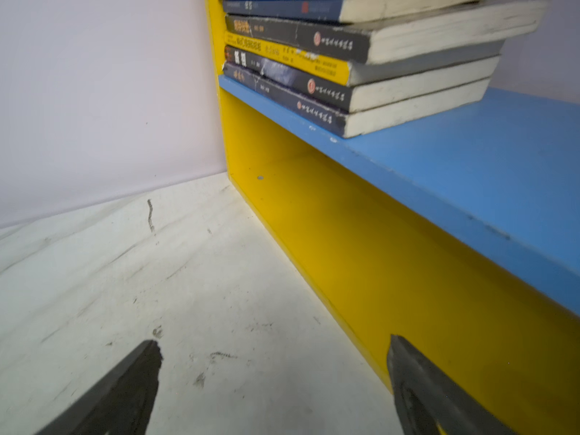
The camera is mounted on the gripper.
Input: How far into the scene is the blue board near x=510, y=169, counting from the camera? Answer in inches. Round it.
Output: Maybe 5 inches.
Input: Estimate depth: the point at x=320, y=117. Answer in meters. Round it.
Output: Approximately 0.16 meters.
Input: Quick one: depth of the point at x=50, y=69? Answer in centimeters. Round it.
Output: 26 centimeters, roughly.
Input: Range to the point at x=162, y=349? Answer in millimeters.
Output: I'd say 193 millimeters.
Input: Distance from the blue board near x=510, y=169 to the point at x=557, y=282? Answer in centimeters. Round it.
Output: Best guess: 6 centimeters.
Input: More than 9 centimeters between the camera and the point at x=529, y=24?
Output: yes
